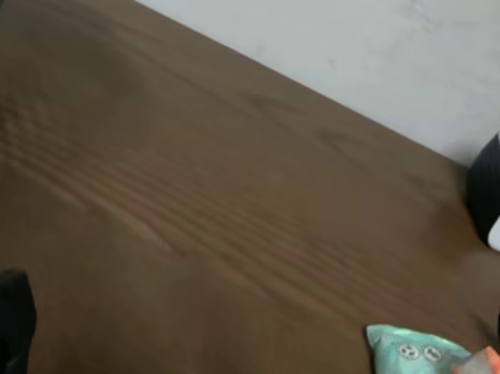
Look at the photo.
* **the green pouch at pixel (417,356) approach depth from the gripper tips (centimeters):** 13.3
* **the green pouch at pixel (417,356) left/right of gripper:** right
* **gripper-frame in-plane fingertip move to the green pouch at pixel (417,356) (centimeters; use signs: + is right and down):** 9.3, 18.3
